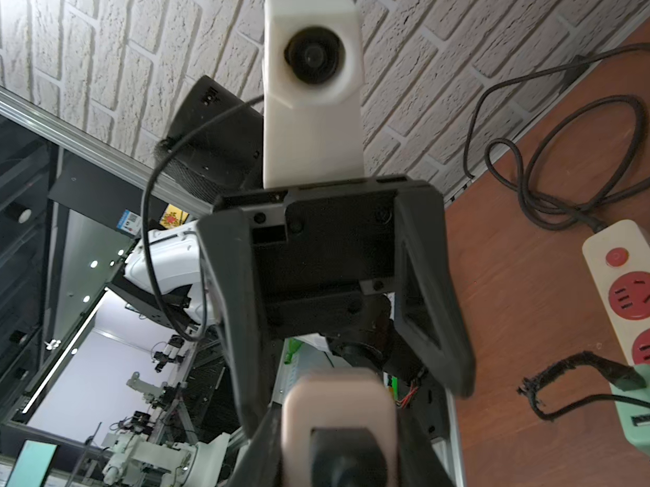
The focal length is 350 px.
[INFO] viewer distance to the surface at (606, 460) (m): 0.257
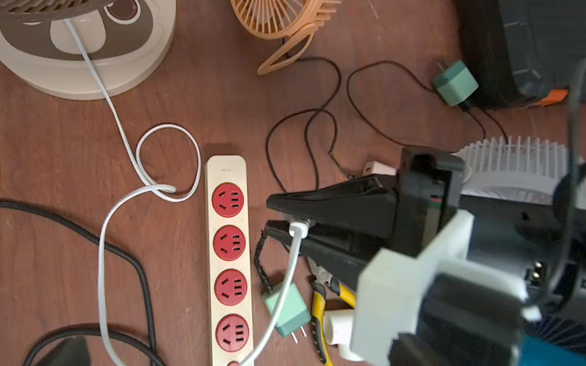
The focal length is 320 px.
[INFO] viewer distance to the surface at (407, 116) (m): 0.480
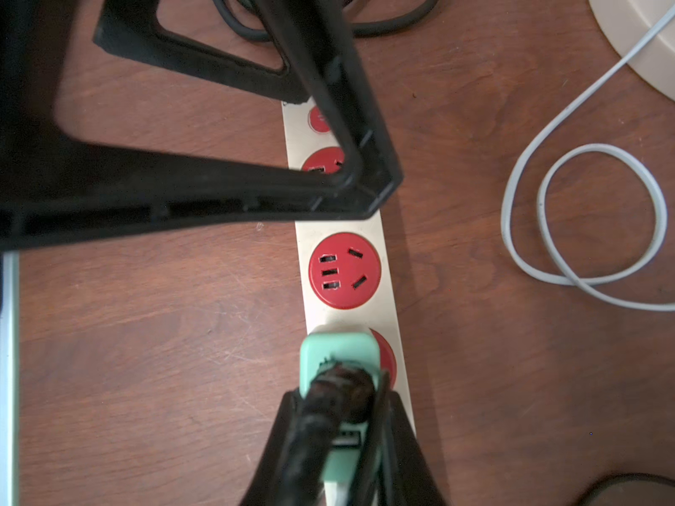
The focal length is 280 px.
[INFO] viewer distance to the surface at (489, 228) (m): 0.167
